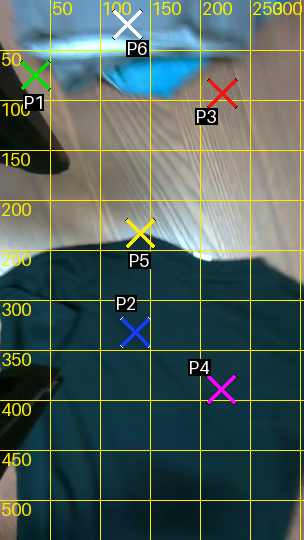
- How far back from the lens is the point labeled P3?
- Approximately 0.346 meters.
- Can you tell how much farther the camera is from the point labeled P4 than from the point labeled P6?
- Close to 0.144 meters.
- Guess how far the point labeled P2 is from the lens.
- Its depth is about 0.390 meters.
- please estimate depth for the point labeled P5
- Looks like 0.369 meters.
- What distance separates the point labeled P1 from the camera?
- Close to 0.333 meters.
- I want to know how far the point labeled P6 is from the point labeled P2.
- 0.351 meters
